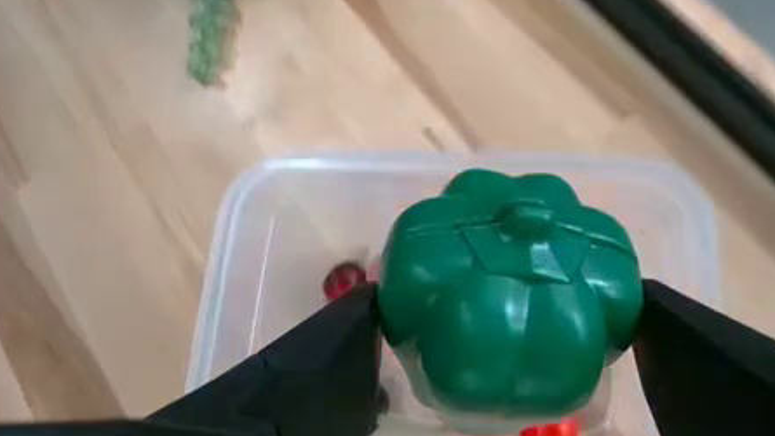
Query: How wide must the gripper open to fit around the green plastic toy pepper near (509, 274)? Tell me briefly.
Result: Width-wise, the green plastic toy pepper near (509, 274) comes in at 4.5 cm.
